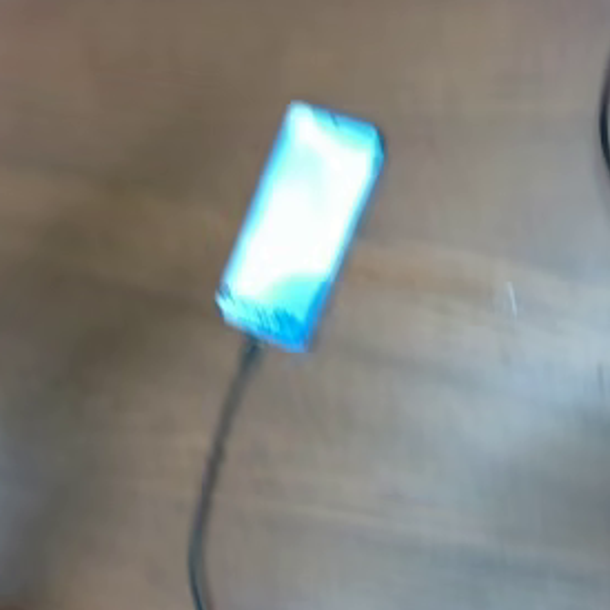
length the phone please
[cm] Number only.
16.4

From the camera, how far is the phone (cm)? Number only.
50.2

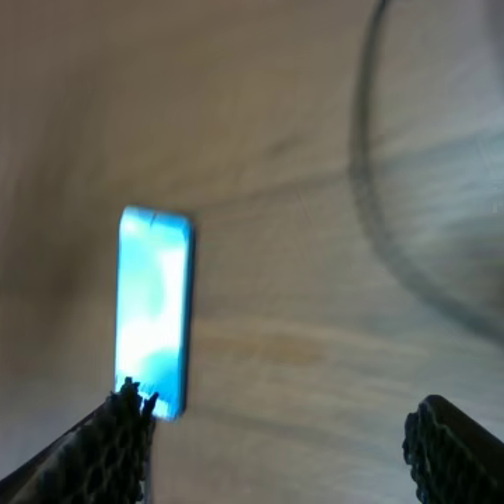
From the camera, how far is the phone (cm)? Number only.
35.2

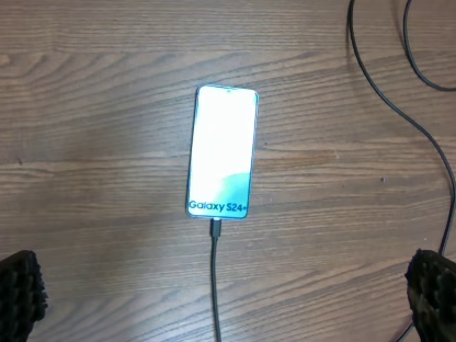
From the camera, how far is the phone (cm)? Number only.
43.5

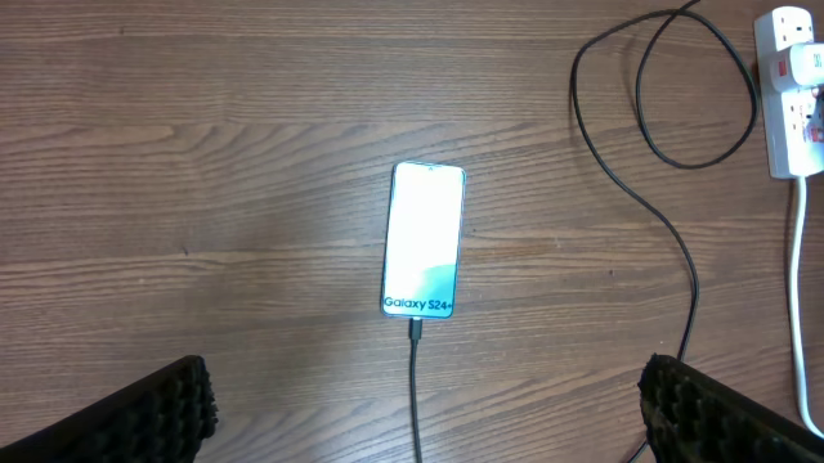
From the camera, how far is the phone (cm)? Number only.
43.5

